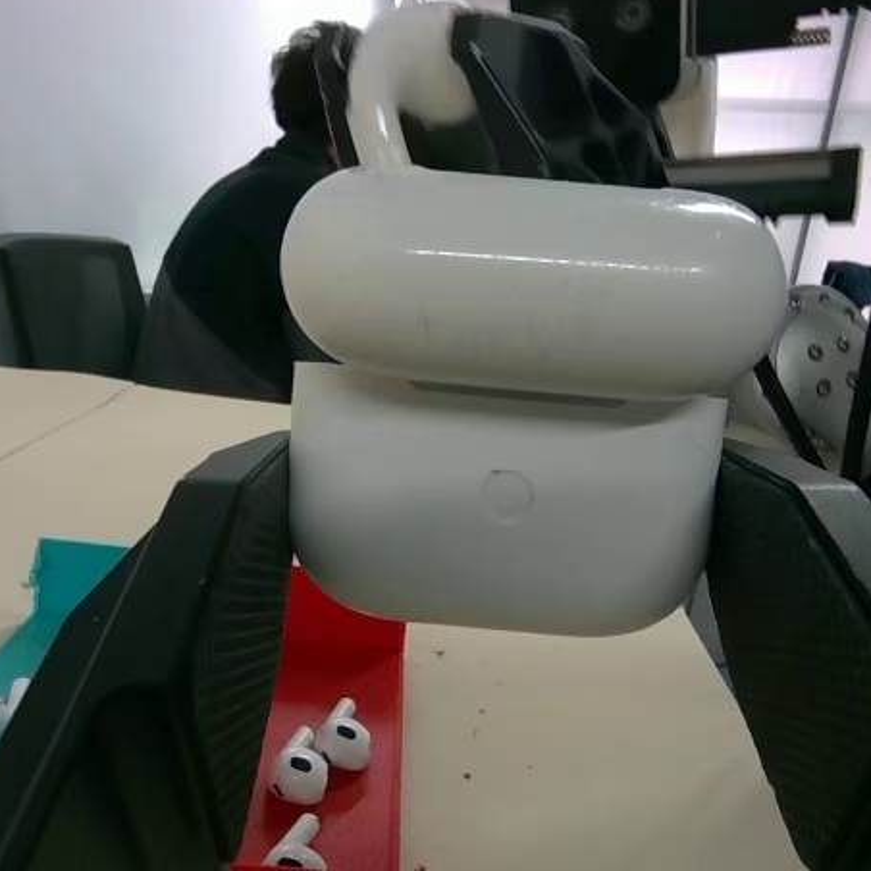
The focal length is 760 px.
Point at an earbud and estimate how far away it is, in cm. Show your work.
Location: (301, 773)
Opposite edges: (276, 757), (326, 773)
Size in pixels = √((326 - 276)² + (773 - 757)²) = 52 px
Physical size ≈ 1.7 cm
Distance = focal length · physical size / size in pixels = 760 · 1.7 / 52 = 24.8 cm
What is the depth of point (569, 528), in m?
0.085
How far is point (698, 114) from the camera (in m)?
0.178
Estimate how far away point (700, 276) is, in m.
0.076
